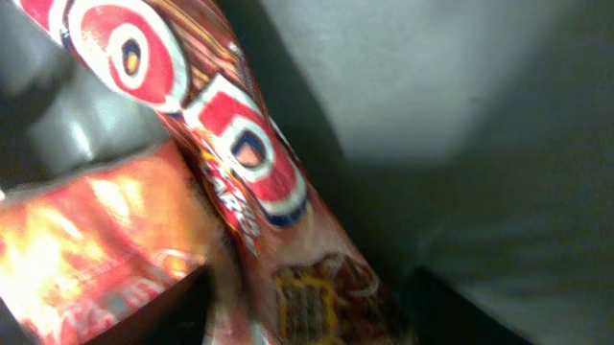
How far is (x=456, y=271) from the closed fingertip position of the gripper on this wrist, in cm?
4.7

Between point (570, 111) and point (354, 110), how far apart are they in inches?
2.18

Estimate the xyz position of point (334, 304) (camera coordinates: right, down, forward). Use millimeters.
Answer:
(6, 33, 79)

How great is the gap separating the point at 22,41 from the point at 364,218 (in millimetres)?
117

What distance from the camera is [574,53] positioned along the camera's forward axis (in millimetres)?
76

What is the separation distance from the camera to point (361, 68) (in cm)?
8.4

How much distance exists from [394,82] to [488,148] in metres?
0.032

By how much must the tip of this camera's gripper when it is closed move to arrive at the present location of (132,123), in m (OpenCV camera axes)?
(-0.055, -0.049, 0.002)

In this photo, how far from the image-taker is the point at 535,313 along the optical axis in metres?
0.097

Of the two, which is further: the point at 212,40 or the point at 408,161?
the point at 408,161

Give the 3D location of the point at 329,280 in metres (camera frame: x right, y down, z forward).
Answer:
(0.005, 0.026, 0.077)

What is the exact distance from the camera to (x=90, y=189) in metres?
0.077

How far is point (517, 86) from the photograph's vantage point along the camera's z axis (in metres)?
0.080

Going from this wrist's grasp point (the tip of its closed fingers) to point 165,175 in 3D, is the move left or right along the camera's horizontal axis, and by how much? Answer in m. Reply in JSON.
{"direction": "left", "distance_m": 0.036}

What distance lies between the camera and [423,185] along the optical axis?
0.091 meters

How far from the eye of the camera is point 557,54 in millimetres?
76

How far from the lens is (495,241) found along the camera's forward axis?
0.093 metres

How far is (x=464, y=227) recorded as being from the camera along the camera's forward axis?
9.3cm

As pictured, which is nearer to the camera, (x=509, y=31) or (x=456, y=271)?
(x=509, y=31)

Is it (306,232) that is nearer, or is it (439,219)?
(306,232)

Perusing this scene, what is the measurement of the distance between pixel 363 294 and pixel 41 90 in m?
0.115

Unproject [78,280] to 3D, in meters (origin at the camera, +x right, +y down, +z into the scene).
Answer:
(-0.060, 0.028, 0.080)

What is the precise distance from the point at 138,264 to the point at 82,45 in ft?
0.174
